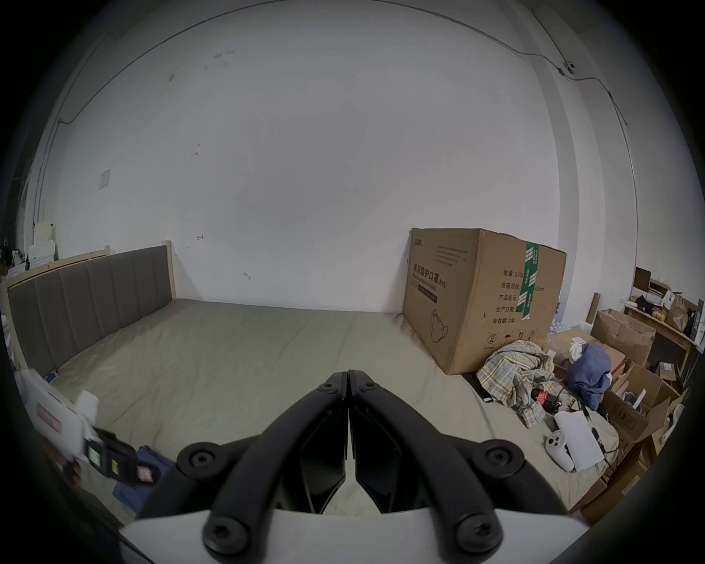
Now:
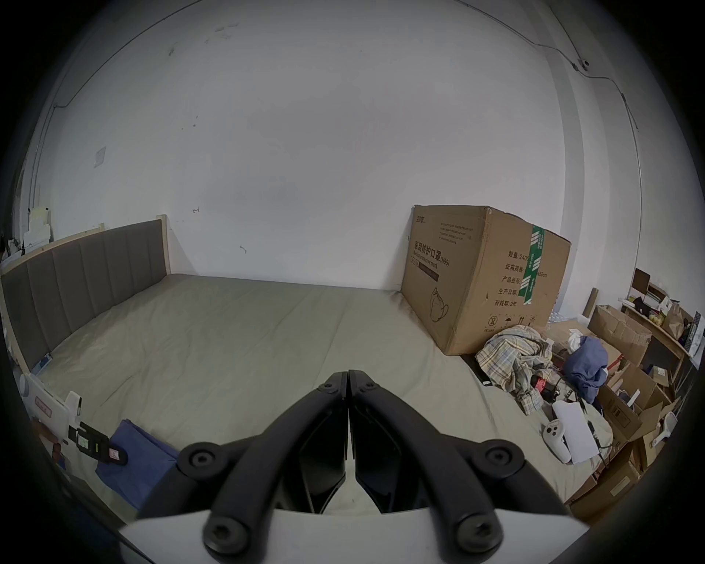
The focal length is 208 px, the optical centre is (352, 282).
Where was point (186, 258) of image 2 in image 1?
[191, 283]
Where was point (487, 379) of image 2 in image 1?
[488, 396]
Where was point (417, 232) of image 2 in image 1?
[415, 255]
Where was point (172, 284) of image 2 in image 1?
[178, 309]
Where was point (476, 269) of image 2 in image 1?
[471, 291]
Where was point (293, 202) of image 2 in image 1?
[294, 230]
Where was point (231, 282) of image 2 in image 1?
[236, 308]
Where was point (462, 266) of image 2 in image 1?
[459, 288]
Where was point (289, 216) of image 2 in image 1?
[291, 243]
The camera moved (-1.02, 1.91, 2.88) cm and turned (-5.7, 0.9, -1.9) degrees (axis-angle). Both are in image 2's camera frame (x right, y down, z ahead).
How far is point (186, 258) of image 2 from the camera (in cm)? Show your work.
Same point in image 1: (191, 283)
Lens distortion: too large to triangulate
Depth ≈ 104.8 cm
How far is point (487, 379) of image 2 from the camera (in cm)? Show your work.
Same point in image 1: (488, 396)
Lens distortion: too large to triangulate
Depth ≈ 51.9 cm
